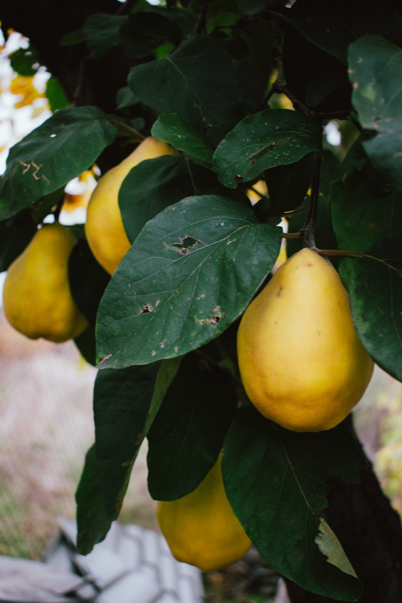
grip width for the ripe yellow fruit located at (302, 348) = 65 millimetres.
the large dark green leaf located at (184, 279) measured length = 108 millimetres.
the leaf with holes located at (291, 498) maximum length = 128 millimetres.
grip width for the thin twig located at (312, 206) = 4 millimetres.
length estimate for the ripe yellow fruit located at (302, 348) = 92 millimetres.
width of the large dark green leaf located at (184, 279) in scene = 66 millimetres.
